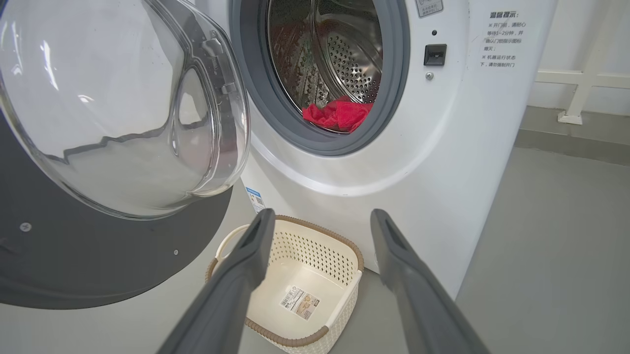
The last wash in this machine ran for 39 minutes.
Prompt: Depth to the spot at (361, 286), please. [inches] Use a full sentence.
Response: The camera's distance to the spot at (361, 286) comes out to 20.1 inches.

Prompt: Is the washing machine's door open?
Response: Yes, the washing machine's door is open.

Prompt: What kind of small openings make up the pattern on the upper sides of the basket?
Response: Holes

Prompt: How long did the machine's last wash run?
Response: 39 minutes

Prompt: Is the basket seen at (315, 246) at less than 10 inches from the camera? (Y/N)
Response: N

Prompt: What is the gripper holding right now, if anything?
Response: Nothing

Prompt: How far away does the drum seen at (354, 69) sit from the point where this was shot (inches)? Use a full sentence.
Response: Along the camera's viewing axis, the drum seen at (354, 69) is 25.1 inches out.

